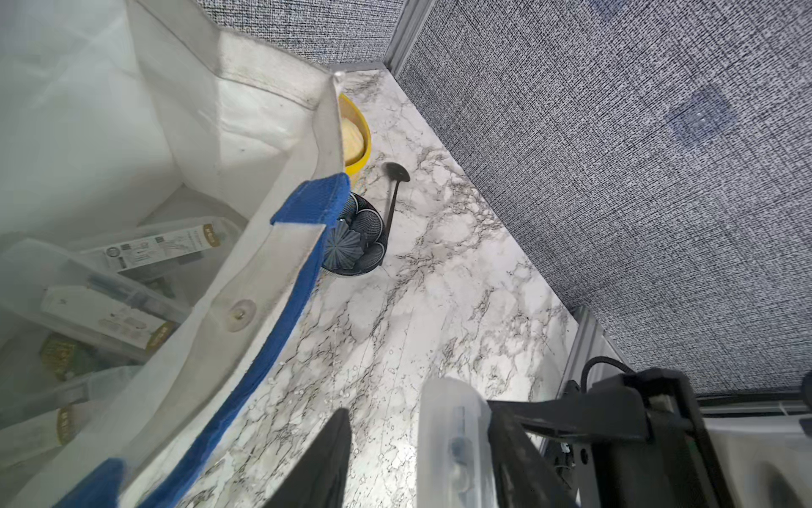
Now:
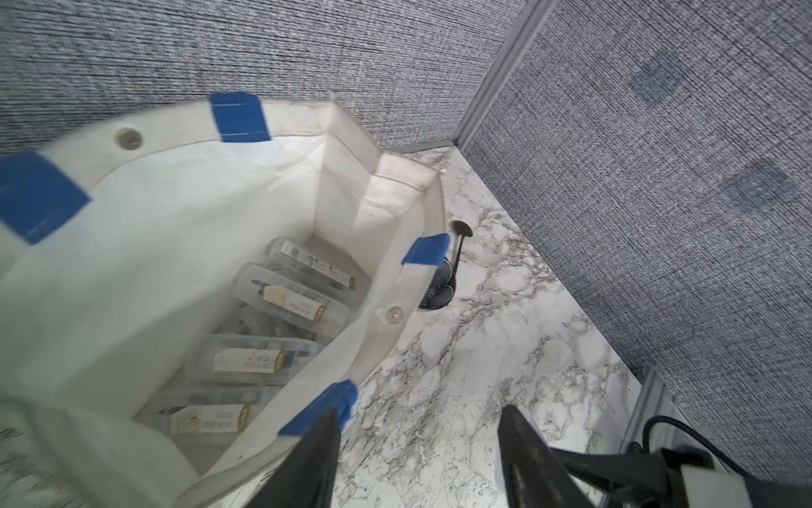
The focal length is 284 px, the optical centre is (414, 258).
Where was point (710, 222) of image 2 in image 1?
[652, 158]
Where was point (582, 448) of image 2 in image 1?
[525, 396]
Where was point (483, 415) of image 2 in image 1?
[424, 384]
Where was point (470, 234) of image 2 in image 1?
[406, 178]
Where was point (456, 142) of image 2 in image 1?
[388, 65]
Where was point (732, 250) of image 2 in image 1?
[669, 187]
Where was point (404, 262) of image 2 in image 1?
[274, 220]
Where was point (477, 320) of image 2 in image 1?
[417, 279]
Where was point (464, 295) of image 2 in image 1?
[401, 251]
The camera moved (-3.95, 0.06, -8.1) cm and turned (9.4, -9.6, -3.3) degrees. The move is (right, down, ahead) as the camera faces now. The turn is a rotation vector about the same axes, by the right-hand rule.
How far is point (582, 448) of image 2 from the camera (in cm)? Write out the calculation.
Match in image 1: (525, 396)
Lens distortion: small, but non-square pixels can throw off triangulation
Depth ≈ 48.0 cm
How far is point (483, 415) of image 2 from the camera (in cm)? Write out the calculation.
Match in image 1: (424, 384)
Lens distortion: small, but non-square pixels can throw off triangulation
Depth ≈ 43.1 cm
